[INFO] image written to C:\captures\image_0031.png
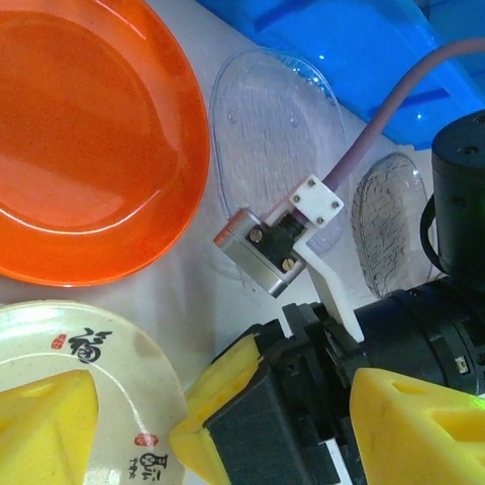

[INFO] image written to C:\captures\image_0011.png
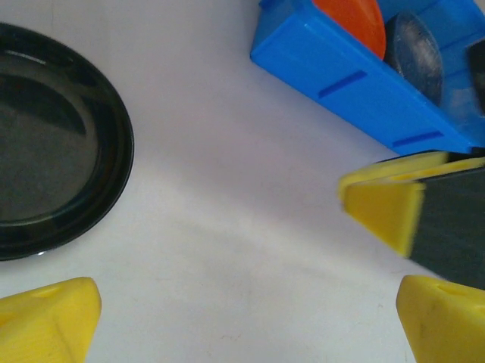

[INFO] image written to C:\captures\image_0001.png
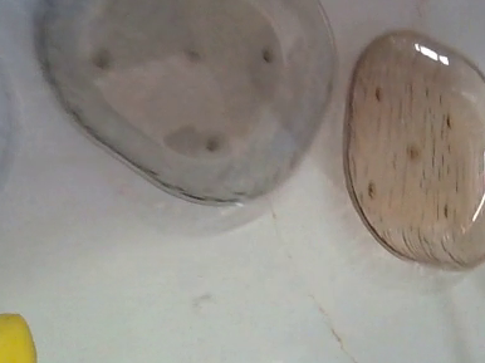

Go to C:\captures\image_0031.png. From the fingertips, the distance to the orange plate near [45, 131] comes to 142 millimetres.
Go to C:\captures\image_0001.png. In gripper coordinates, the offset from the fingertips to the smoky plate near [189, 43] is 38 millimetres to the left, 14 millimetres up and 182 millimetres forward.
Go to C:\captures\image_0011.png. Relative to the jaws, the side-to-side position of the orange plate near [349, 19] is 127 millimetres to the right.
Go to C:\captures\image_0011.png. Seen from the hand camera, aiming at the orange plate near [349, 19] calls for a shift up.
